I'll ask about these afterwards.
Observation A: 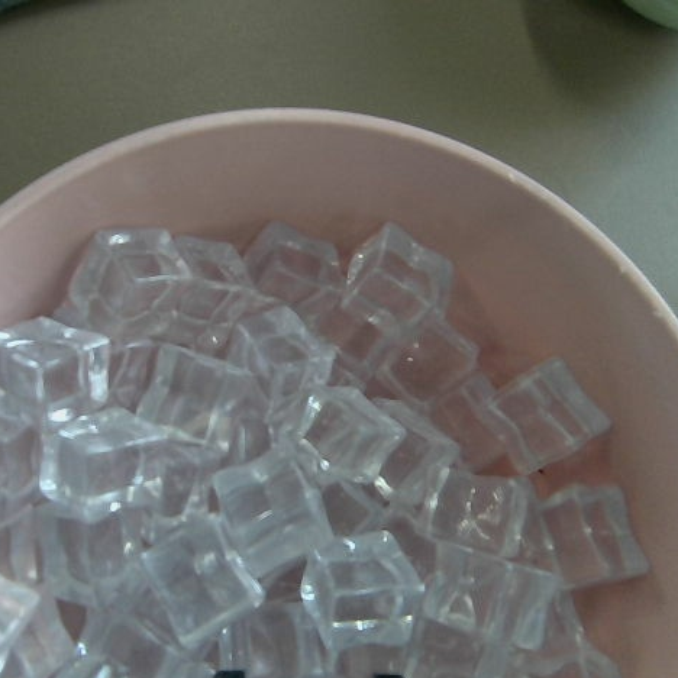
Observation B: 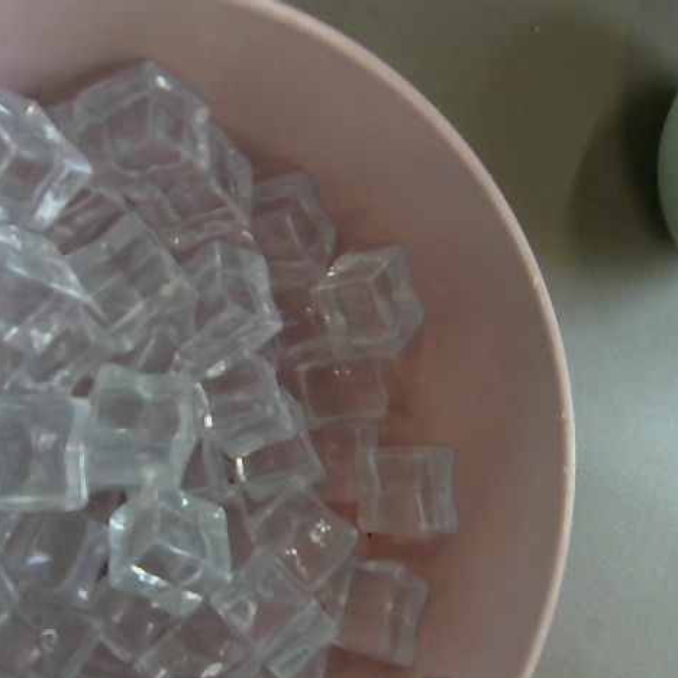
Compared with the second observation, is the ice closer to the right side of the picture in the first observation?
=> No.
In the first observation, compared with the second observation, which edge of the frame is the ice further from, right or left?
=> Right.
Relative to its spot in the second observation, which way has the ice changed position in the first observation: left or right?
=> Left.
